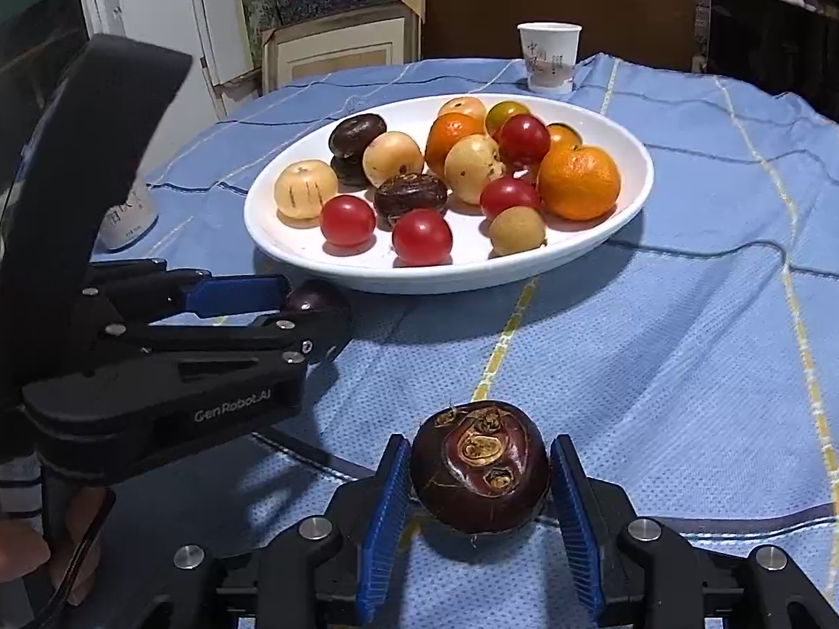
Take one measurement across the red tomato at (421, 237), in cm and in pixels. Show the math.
Actual size ≈ 2.9 cm
Opposite edges: (392, 237), (452, 237)
Size in pixels = 452 - 392 = 60 px
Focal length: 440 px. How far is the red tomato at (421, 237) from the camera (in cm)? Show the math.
Depth = focal length × actual size / size in pixels = 440 × 2.9 / 60 = 21.3 cm
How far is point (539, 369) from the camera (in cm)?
18.1
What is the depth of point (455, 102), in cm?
32.0
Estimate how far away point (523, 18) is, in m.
1.040
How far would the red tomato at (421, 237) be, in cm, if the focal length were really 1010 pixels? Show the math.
Depth = focal length × actual size / size in pixels = 1010 × 2.9 / 60 = 48.8 cm
